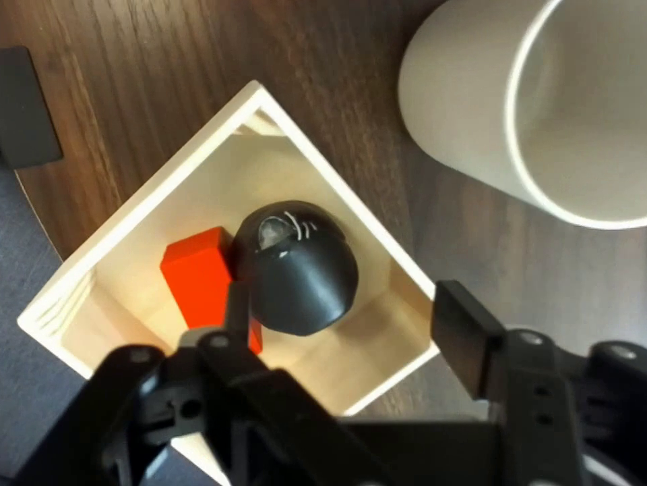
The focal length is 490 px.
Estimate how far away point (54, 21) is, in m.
0.213
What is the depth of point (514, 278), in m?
0.273
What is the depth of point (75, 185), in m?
0.238
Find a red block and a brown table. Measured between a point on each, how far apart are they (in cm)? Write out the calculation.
Red block: at (198, 273), depth ≈ 22.9 cm
Brown table: at (143, 81), depth ≈ 22.3 cm
Difference across the image ≈ 9.0 cm
Depth difference = 22.9 - 22.3 = 0.6 cm
Distance = sqrt(difference across the image^2 + depth difference^2) = sqrt(9.0^2 + 0.6^2) = 9.0 cm
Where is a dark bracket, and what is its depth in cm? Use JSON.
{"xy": [15, 107], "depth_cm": 22.3}
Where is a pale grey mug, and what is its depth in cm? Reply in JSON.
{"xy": [460, 114], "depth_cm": 16.3}
